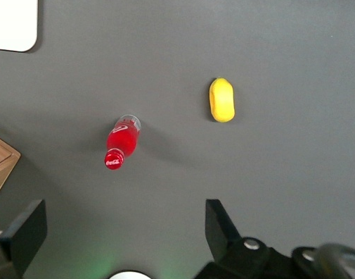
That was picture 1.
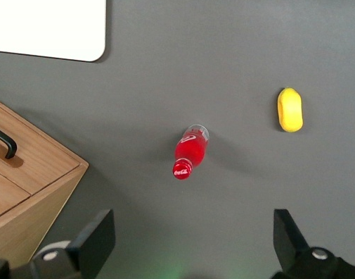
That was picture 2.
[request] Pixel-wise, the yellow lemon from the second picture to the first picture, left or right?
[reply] left
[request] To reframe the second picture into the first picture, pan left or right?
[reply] right
